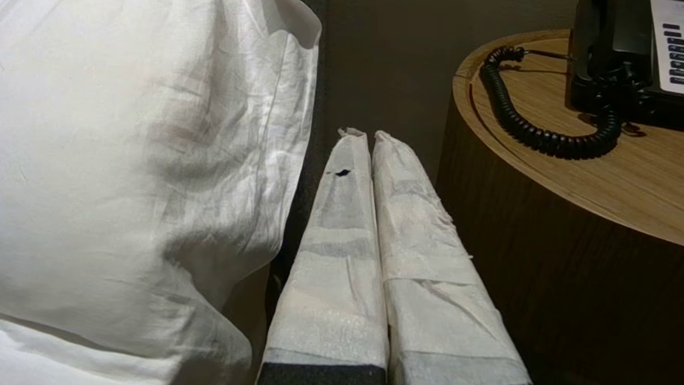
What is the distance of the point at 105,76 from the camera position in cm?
31.1

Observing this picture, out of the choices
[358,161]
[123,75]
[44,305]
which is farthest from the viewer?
[123,75]

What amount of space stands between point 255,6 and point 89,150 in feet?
0.665

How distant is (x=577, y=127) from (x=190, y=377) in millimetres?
364

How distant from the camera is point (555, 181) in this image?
369 millimetres

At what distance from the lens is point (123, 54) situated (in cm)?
32.7

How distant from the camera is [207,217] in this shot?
317mm

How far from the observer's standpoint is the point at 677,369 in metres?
0.372

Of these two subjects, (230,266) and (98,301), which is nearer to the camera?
(98,301)

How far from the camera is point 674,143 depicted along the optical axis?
430 mm

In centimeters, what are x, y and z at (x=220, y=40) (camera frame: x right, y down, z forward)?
(-9.3, -11.7, 38.3)

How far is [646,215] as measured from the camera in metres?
0.346

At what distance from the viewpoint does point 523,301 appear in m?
0.420

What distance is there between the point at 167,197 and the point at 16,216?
78 mm

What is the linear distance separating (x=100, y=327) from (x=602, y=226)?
31.0 cm

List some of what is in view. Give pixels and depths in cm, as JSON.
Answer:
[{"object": "handset", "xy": [609, 20], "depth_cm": 46.4}]

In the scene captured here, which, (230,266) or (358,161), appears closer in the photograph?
(358,161)

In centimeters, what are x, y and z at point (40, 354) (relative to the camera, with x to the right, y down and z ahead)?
(-15.7, 8.4, 26.0)
